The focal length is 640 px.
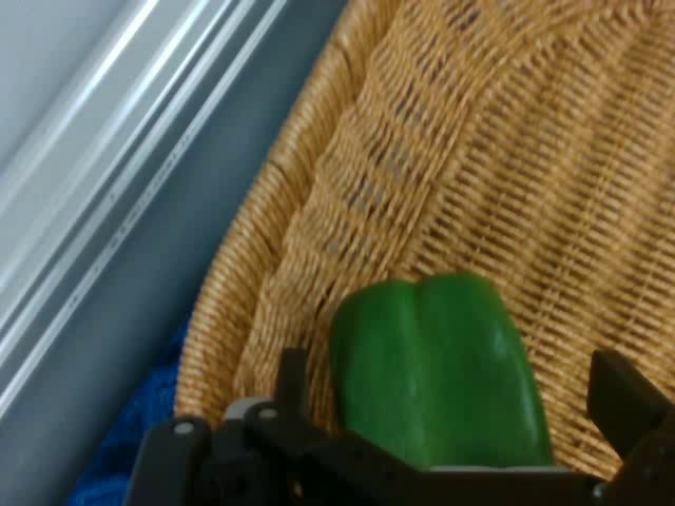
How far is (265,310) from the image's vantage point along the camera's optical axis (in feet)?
0.770

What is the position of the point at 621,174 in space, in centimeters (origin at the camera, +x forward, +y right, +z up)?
(26.9, 11.8, 3.3)

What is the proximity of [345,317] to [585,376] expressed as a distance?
0.102 m

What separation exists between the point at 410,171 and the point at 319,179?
0.142 feet

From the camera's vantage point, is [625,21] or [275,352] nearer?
[275,352]

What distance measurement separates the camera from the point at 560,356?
250mm

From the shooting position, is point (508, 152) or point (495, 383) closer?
point (495, 383)

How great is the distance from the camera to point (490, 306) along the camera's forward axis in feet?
0.661

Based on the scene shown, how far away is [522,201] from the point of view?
0.884 ft

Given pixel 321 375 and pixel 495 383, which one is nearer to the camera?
pixel 495 383

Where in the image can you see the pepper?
(437, 369)

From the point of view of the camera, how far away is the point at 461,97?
27.7 centimetres

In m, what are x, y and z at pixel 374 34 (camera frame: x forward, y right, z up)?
(0.244, 0.014, 0.083)

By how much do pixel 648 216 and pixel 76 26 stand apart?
279 millimetres

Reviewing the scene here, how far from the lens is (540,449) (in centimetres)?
18.8

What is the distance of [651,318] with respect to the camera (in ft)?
0.824

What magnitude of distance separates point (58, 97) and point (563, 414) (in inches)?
10.48

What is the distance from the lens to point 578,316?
254 mm
